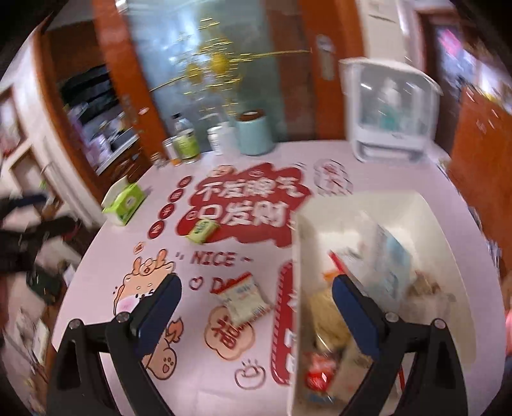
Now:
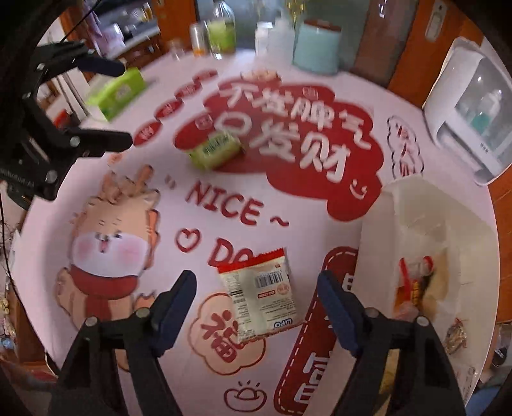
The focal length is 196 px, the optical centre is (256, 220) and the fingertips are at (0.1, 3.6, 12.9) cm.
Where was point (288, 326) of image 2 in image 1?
[261, 312]
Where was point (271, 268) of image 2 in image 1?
[244, 283]
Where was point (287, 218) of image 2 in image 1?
[251, 256]
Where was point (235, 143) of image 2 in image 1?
[214, 224]
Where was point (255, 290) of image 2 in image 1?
[237, 296]
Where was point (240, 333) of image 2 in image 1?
[235, 325]
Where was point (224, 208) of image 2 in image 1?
[214, 261]
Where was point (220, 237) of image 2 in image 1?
[215, 277]
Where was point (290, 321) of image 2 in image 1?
[261, 308]
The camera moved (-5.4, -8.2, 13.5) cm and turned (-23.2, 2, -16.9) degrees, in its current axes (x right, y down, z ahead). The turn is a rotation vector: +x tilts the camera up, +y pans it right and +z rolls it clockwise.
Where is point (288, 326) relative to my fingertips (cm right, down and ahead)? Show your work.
Same point in image 1: (261, 312)
Lens distortion: noticeable, but triangulation still works here
With the camera's turn undone = (261, 312) rotated by (23.2, -2, 16.9) degrees = (241, 225)
Shift in y = 225 - 326 = -101 px
Pixels from centre = 225 - 220 = 5 px
Depth = (focal length * move down - pixels from centre * move ahead) / shift = (196 * (-8.2) - 5 * 13.5) / (-101) = (-1607.2 - 67.5) / (-101) = -1674.7 / (-101) = 16.6 cm
Right of the camera ≈ 3.0 cm
Down from the camera ≈ 10.2 cm
Offset = (right, down, depth) - fingertips = (3.0, 10.2, 16.6) - (0.1, 3.6, 12.9) = (2.9, 6.6, 3.7) cm
Between the fingers? no
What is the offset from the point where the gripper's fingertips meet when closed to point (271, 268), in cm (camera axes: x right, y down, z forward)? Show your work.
Same point in image 1: (244, 283)
Lens distortion: small
With the camera's turn undone = (244, 283) rotated by (23.2, -2, 16.9) degrees = (232, 196)
Shift in y = 196 - 268 = -72 px
Pixels from centre = 196 - 220 = -24 px
Depth = (focal length * move down - pixels from centre * move ahead) / shift = (196 * (-8.2) - (-24) * 13.5) / (-72) = (-1607.2 - (-324)) / (-72) = -1283.2 / (-72) = 17.8 cm
Right of the camera = (x - centre x) * depth / focal length = (271 - 256) * 17.8 / 196 = 1.4 cm
Down from the camera = (y - centre y) * depth / focal length = (268 - 220) * 17.8 / 196 = 4.4 cm
Offset = (right, down, depth) - fingertips = (1.4, 4.4, 17.8) - (0.1, 3.6, 12.9) = (1.3, 0.8, 4.9) cm
Between the fingers? no
